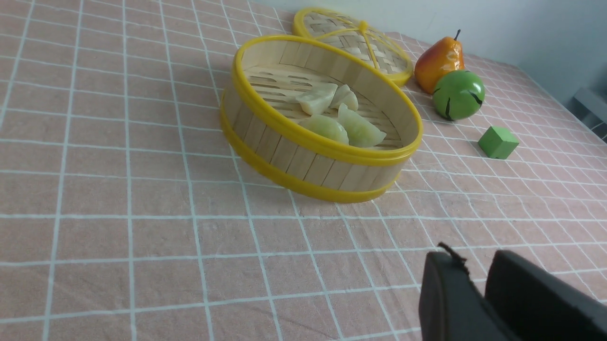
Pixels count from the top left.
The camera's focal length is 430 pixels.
<question>Tell me the distance from the viewpoint to the surface at 227,96. [millimeters] Format: JSON</question>
<answer>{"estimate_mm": 453}</answer>
<question>Checking: how far is the surface at 356,139 from my camera right now in millimeters? Format: JSON</question>
<answer>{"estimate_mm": 466}</answer>
<question>Estimate how far from the lens the surface at 209,181 is. [millimeters] Format: JSON</question>
<answer>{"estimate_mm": 405}</answer>
